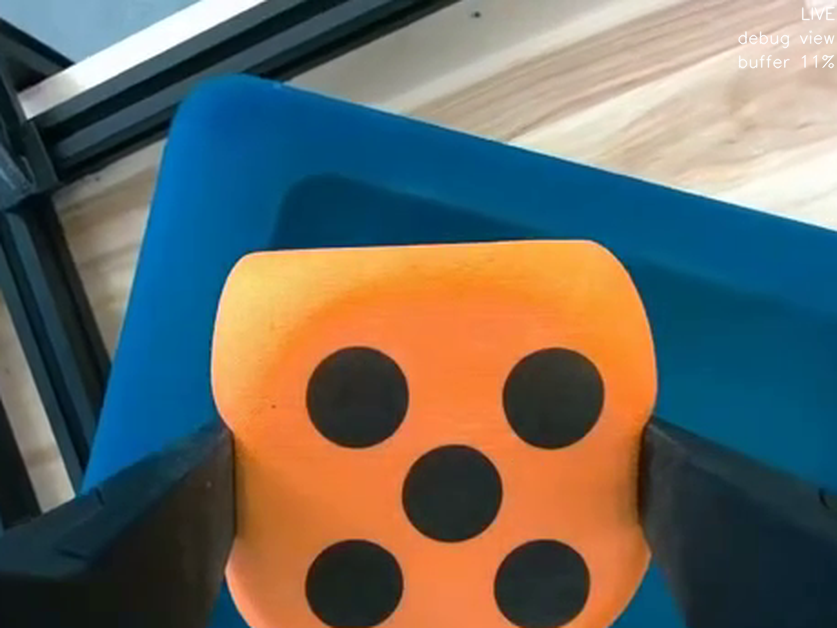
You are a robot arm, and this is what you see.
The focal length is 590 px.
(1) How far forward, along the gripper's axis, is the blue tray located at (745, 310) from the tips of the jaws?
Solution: ~9.2 centimeters.
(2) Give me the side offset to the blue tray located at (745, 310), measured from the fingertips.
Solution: Right 11.1 centimeters.
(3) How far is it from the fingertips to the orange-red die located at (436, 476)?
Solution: ~1.5 centimeters.
